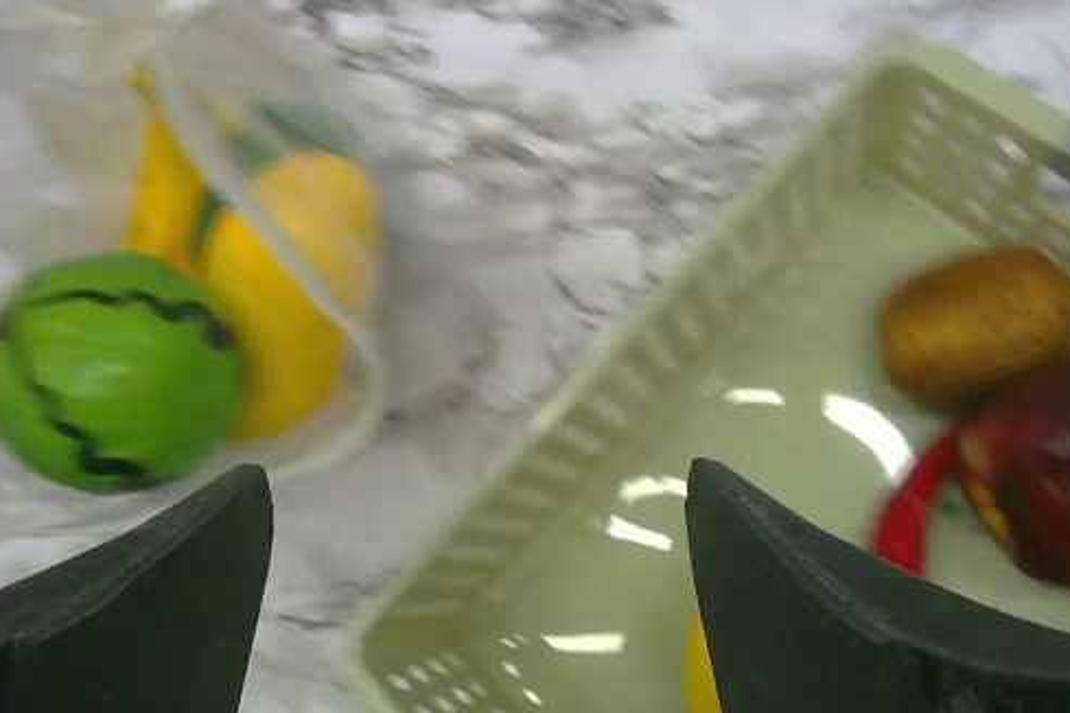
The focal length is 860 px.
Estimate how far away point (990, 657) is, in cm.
6.7
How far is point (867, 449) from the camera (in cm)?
33.6
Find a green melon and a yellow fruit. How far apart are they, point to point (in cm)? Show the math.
Green melon: at (114, 357), depth: about 25.2 cm
Yellow fruit: at (318, 193), depth: about 30.6 cm
Gap in the image plane: about 7.6 cm
Depth gap = 30.6 - 25.2 = 5.4 cm
Total distance = sqrt(gap in the image plane^2 + depth gap^2) = sqrt(7.6^2 + 5.4^2) = 9.3 cm
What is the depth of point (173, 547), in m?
0.106
